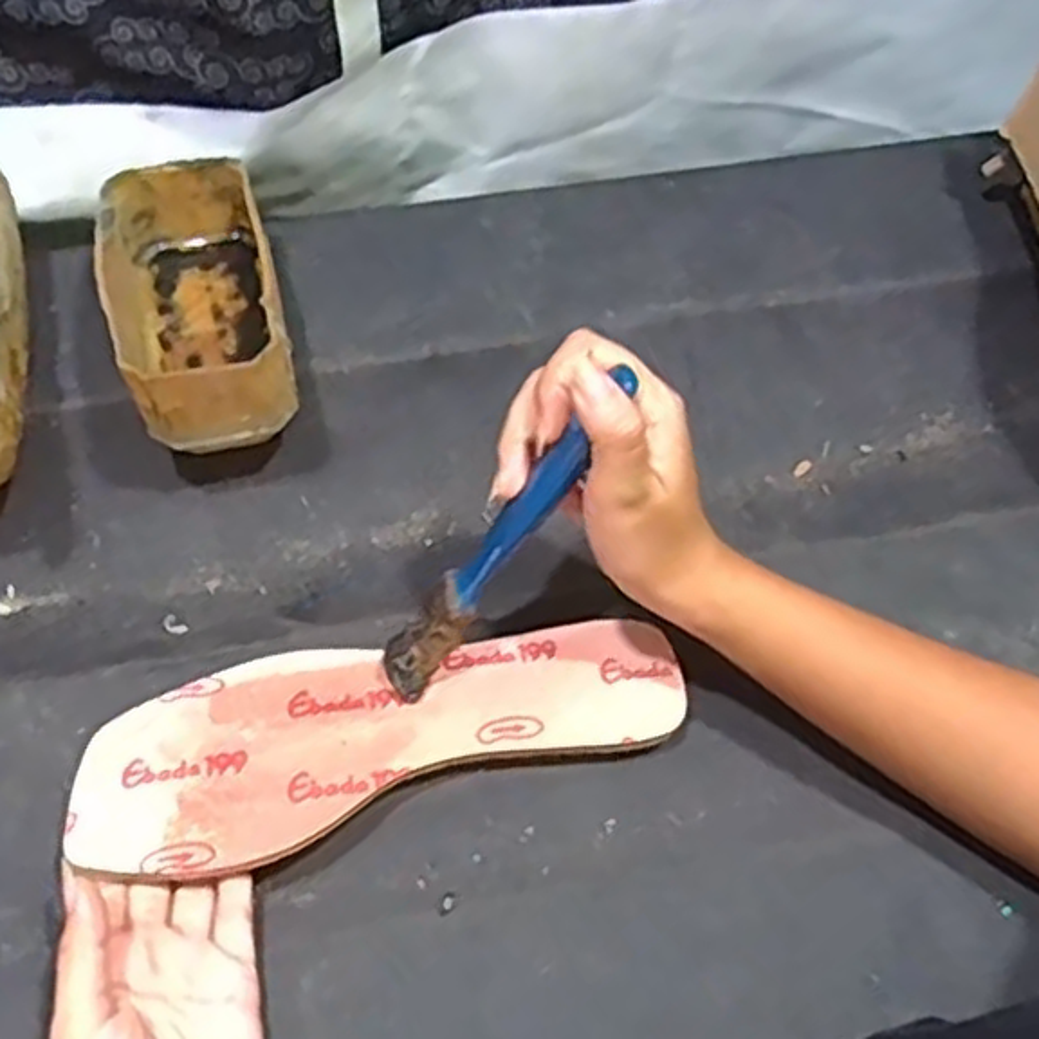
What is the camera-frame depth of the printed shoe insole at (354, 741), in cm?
43.8
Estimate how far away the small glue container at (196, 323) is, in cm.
50.9
